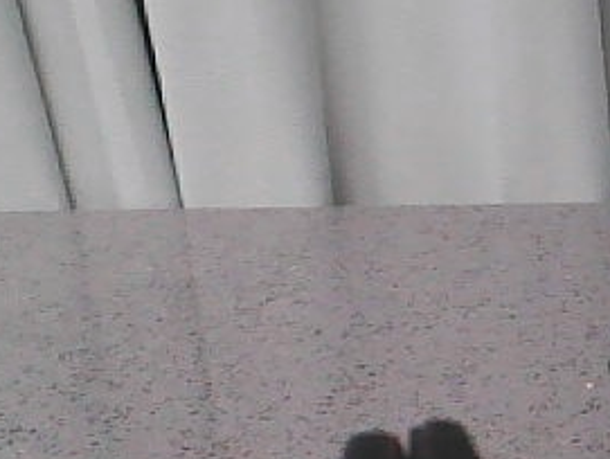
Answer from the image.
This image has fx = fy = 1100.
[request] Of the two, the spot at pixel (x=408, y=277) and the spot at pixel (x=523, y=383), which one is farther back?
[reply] The spot at pixel (x=408, y=277) is deeper.
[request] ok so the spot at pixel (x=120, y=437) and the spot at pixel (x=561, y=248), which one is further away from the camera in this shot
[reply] I'd go with the spot at pixel (x=561, y=248).
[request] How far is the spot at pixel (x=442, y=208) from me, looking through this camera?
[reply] Depth: 0.645 metres.
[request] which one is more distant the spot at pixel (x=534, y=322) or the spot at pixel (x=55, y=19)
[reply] the spot at pixel (x=55, y=19)
